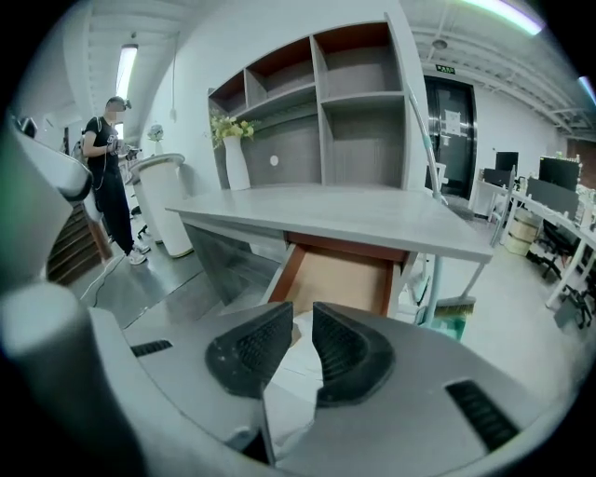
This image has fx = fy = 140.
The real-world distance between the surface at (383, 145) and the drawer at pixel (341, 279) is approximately 48.2 cm.
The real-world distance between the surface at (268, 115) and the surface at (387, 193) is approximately 61.1 cm.
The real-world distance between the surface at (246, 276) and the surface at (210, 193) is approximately 50.6 cm.
